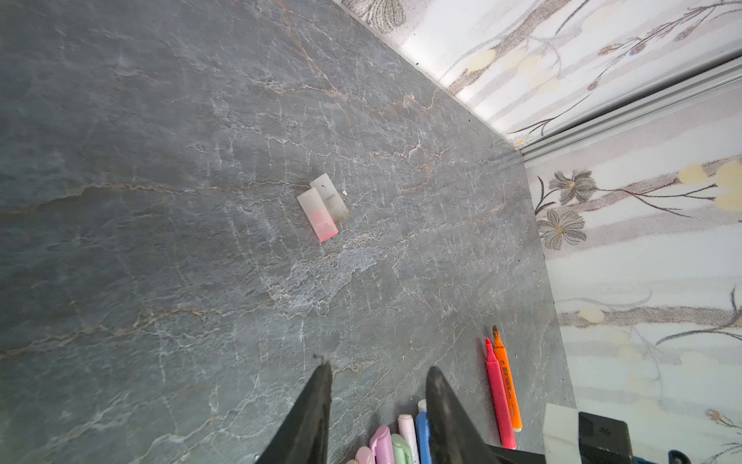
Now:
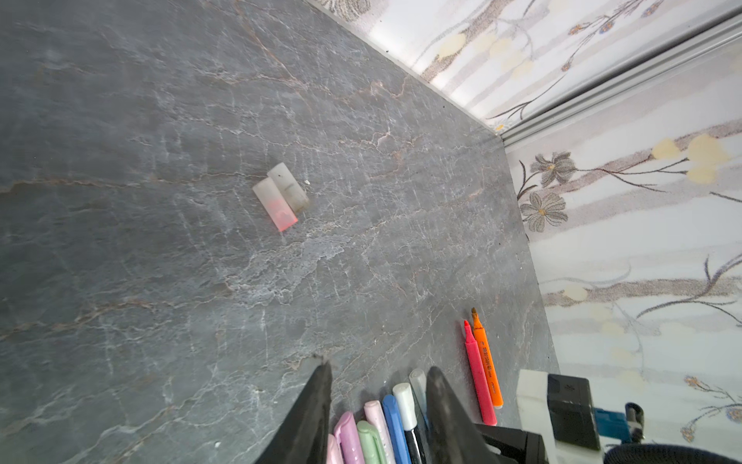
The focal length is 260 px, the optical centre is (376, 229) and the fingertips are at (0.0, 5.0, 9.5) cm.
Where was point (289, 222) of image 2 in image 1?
[330, 233]
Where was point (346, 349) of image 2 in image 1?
[376, 364]
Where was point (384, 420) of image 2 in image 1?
[415, 436]
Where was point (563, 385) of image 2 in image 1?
[597, 428]
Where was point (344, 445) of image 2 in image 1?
[379, 458]
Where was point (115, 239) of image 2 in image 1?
[172, 245]
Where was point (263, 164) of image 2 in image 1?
[306, 173]
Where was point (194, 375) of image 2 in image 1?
[238, 385]
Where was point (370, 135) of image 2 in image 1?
[402, 148]
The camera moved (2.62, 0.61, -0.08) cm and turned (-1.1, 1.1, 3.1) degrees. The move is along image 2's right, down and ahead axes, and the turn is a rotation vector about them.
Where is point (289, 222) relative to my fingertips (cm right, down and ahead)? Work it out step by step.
Same point in image 1: (330, 233)
Lens distortion: small
Without the rotation = (330, 233) rotated by (1.1, -1.1, -3.1) degrees = (325, 231)
Shift in x = 325 - 289 = 36 px
Pixels from centre = 325 - 376 = -51 px
Depth = (focal length × move right - pixels from centre × move ahead) / shift = (260 × 2.62 - (-51) × (-0.08)) / 36 = (681.2 - 4.08) / 36 = 677.12 / 36 = 18.8 cm
Right of the camera = (x - centre x) × depth / focal length = (289 - 376) × 18.8 / 260 = -6.3 cm
Down from the camera = (y - centre y) × depth / focal length = (222 - 229) × 18.8 / 260 = -0.5 cm
From the fingertips = (right, down, depth) - fingertips = (-6.3, -0.5, 18.8) - (0.0, 5.0, 9.5) = (-6.3, -5.5, 9.3) cm
Would closing now pinch that exact spot? no
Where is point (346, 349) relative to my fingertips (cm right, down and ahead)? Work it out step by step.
Same point in image 1: (376, 364)
Lens distortion: small
Without the rotation = (376, 364) rotated by (1.1, -1.1, -3.1) degrees = (378, 358)
Shift in x = 378 - 346 = 32 px
Pixels from centre = 378 - 376 = 2 px
Depth = (focal length × move right - pixels from centre × move ahead) / shift = (260 × 2.62 - 2 × (-0.08)) / 32 = (681.2 - (-0.16)) / 32 = 681.36 / 32 = 21.3 cm
Right of the camera ≈ -2.5 cm
Down from the camera ≈ 9.2 cm
From the fingertips = (right, down, depth) - fingertips = (-2.5, 9.2, 21.3) - (0.0, 5.0, 9.5) = (-2.5, 4.2, 11.8) cm
Would closing now pinch that exact spot? no
